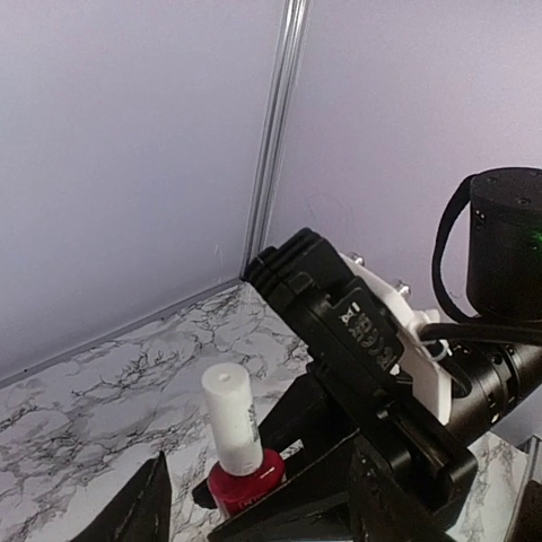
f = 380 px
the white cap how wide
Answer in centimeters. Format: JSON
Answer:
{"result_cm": 1.4}
